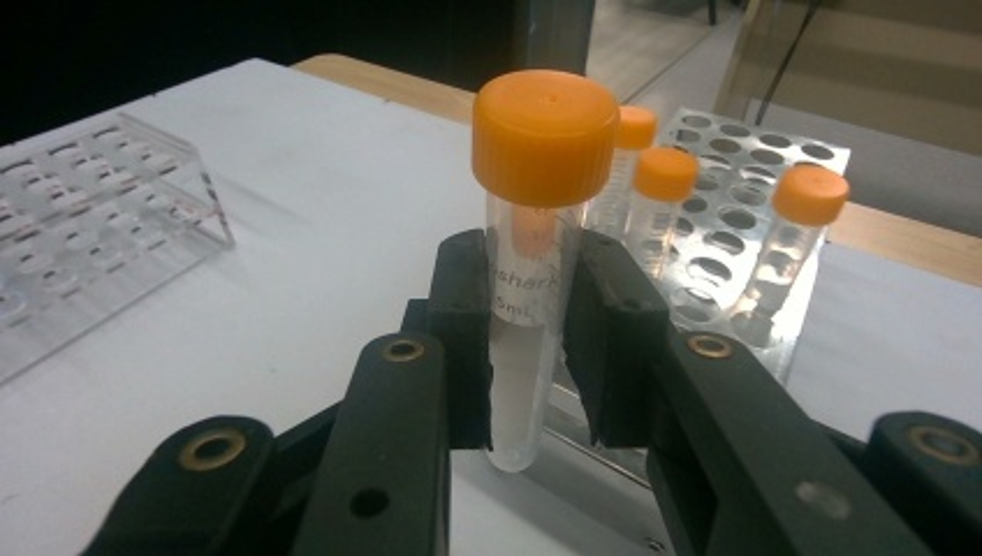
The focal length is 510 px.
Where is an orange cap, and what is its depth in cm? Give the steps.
Pixel: (543, 110)
Endpoints: (473, 139), (612, 139)
Apparent size = 612 − 473 = 139 px
Actual size ≈ 1.7 cm
Depth = focal length × actual size ÷ apparent size = 510 × 1.7 ÷ 139 = 6.2 cm
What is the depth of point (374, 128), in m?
0.457
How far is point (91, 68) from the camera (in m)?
0.748
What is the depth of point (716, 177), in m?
0.271
